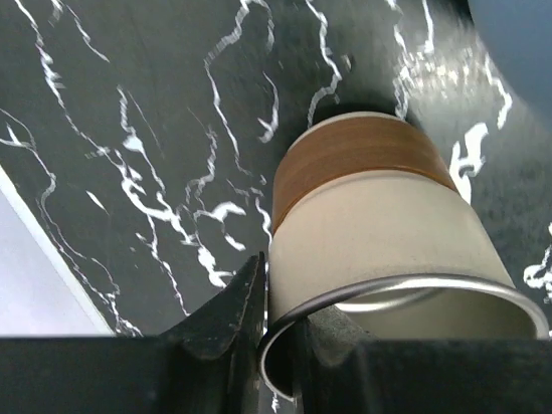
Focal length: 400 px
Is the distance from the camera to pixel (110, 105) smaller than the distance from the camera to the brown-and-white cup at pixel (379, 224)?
No.
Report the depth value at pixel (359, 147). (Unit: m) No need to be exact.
0.12 m.
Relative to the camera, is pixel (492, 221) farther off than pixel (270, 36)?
Yes.
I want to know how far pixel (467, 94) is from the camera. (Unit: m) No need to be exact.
0.15 m.
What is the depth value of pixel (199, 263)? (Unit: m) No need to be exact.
0.21 m.
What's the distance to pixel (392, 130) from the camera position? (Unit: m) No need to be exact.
0.13 m.
